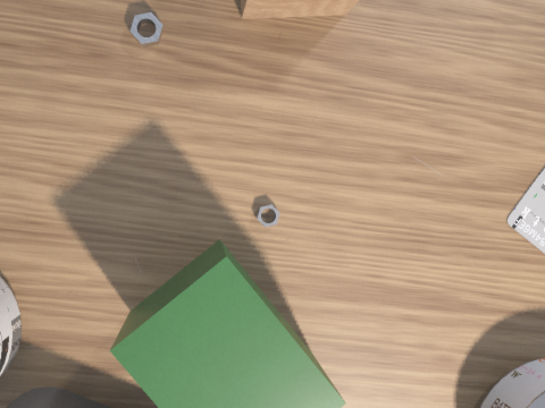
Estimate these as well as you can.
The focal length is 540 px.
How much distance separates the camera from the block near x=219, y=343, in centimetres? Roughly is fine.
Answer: 19
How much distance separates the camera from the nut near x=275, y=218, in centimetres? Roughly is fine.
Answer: 25
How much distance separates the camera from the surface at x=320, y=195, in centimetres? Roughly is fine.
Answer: 26
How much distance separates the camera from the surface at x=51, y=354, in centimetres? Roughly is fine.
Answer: 24
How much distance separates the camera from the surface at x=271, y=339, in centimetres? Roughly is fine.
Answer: 20
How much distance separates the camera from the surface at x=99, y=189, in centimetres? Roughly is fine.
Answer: 24
